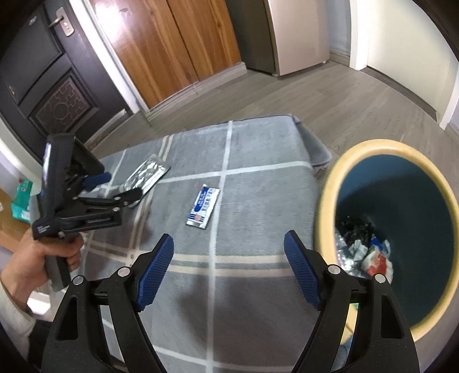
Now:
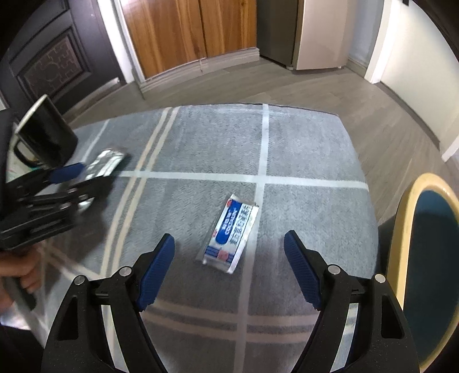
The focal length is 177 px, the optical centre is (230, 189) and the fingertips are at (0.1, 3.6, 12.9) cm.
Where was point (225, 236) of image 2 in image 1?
[199, 207]
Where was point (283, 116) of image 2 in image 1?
[242, 127]
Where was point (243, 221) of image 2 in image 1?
[209, 197]
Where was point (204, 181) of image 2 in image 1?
[190, 179]
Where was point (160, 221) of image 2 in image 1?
[165, 207]
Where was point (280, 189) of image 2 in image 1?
[235, 176]
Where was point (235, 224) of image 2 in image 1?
[205, 200]
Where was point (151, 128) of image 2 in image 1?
[156, 152]
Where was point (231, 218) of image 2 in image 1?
[203, 196]
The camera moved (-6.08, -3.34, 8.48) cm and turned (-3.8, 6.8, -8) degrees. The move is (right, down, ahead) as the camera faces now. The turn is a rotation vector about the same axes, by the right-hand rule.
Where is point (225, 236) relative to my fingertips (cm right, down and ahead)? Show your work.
Match in image 1: (199, 207)
Lens distortion: small
With the camera's turn undone = (199, 207) rotated by (3.8, -6.8, 8) degrees = (176, 189)
Disparity in x = 176 − 225 = -49 px
Pixels from centre = 176 − 230 = -54 px
Depth = (focal length × move right − pixels from centre × move ahead) / disparity = (177 × (-6.08) − (-54) × 8.48) / (-49) = (-1076.16 − (-457.92)) / (-49) = -618.24 / (-49) = 12.6 cm
Right of the camera = (x − centre x) × depth / focal length = (225 − 230) × 12.6 / 177 = -0.4 cm
Down from the camera = (y − centre y) × depth / focal length = (236 − 189) × 12.6 / 177 = 3.3 cm
Offset = (right, down, depth) − fingertips = (-0.4, 3.3, 12.6) − (0.1, 3.6, 12.9) = (-0.5, -0.3, -0.3) cm
Between the fingers? yes
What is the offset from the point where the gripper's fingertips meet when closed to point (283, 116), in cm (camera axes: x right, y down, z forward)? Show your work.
Match in image 1: (242, 127)
Lens distortion: too large to triangulate
Estimated depth ≈ 19.1 cm
Right of the camera ≈ 6.4 cm
Down from the camera ≈ -8.8 cm
Offset = (right, down, depth) − fingertips = (6.4, -8.8, 19.1) − (0.1, 3.6, 12.9) = (6.3, -12.4, 6.2) cm
Between the fingers? no
